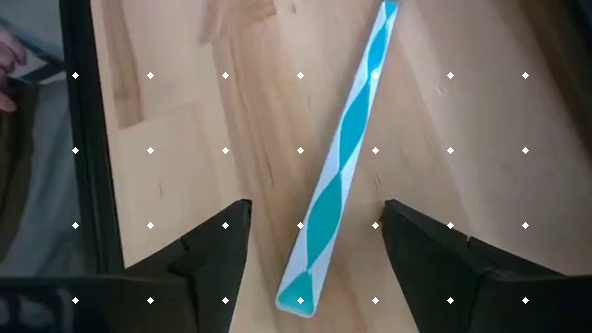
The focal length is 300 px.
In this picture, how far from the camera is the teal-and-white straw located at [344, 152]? Depth: 11.0 centimetres.
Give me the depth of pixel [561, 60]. I'd estimate 10.0 centimetres.
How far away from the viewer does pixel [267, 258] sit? I'd say 12.1 centimetres.
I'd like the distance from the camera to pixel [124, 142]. Roughly 14.8 centimetres.
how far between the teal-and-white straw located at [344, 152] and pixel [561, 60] It's about 7.8 centimetres.
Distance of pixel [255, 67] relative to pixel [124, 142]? About 7.6 centimetres.
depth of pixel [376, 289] Roughly 10.9 centimetres.
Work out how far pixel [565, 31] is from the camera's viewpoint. The camera is 10.0 centimetres from pixel [565, 31].
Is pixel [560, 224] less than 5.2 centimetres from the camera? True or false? False.
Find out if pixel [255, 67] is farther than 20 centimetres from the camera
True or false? False.
